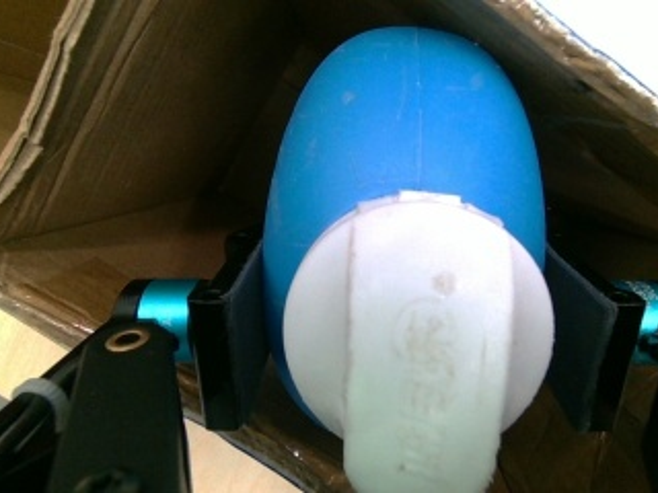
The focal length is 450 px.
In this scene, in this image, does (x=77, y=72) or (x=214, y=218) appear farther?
(x=214, y=218)

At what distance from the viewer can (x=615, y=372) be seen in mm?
76

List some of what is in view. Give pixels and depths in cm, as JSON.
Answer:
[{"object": "box", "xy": [105, 155], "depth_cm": 11.8}]

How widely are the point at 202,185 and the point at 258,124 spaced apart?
0.046 metres

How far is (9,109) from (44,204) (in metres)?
0.097

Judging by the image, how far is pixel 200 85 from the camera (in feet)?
0.486

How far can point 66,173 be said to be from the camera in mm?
104

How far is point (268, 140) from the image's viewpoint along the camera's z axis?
245 millimetres

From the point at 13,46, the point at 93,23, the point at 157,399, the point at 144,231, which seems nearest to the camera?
the point at 157,399

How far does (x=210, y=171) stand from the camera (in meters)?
0.224

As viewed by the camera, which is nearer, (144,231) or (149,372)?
(149,372)

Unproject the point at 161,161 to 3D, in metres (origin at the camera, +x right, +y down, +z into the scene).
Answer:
(-0.057, -0.029, 0.157)

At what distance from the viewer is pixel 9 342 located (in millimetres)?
308

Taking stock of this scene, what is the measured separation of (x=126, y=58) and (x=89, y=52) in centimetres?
1.4

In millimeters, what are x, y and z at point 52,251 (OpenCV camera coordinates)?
(-67, 1, 113)

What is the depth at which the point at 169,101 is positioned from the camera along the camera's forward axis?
13.4 cm

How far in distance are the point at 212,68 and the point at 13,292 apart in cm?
9.1

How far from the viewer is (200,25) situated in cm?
12.2
